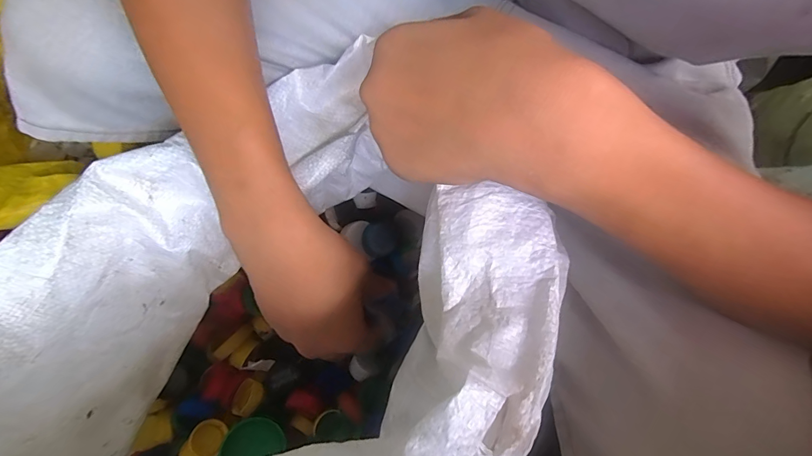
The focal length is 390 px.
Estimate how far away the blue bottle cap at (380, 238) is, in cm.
34.8
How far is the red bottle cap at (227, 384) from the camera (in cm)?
35.5
